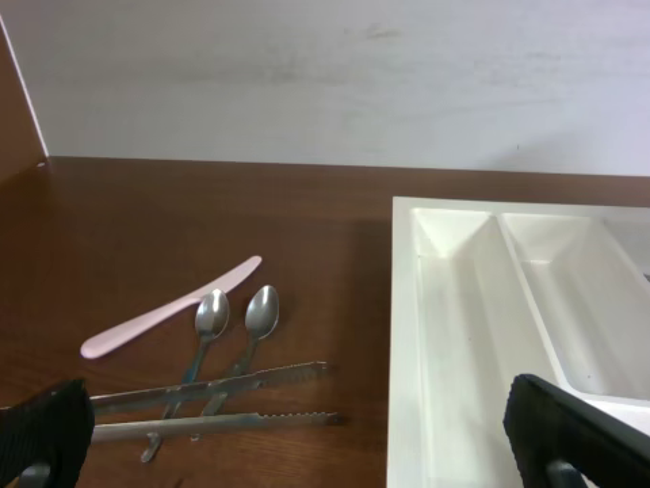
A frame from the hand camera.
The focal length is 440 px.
Question: Give the depth of the surface at x=169, y=273 relative to the camera.
Answer: 0.415 m

Question: Is the camera closer to the surface at x=34, y=170 than to the surface at x=577, y=377?
Answer: no

Question: Please compare the surface at x=240, y=217 and the surface at x=22, y=141 and say which is nearer to the camera.
Answer: the surface at x=240, y=217

Question: Pick the nearer of the surface at x=111, y=433 and the surface at x=638, y=244.
Answer: the surface at x=111, y=433

Question: For the log: distance between the surface at x=577, y=377 and the surface at x=240, y=217?
Answer: 0.355 m

